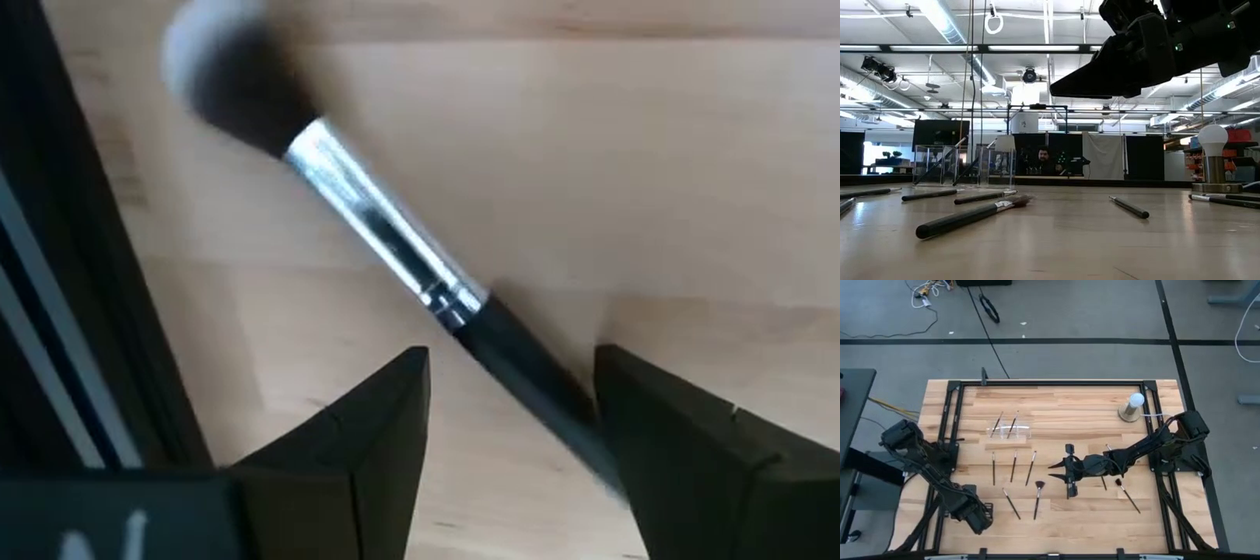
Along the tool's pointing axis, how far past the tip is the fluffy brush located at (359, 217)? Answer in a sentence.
Counting only the direction the gripper points, the fluffy brush located at (359, 217) is ahead of the jaw tips by 0.006 metres.
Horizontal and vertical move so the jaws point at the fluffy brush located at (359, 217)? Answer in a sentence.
For the TCP to aim directly at the fluffy brush located at (359, 217), the required in-plane correction is 0.033 metres to the left and 0.033 metres up.
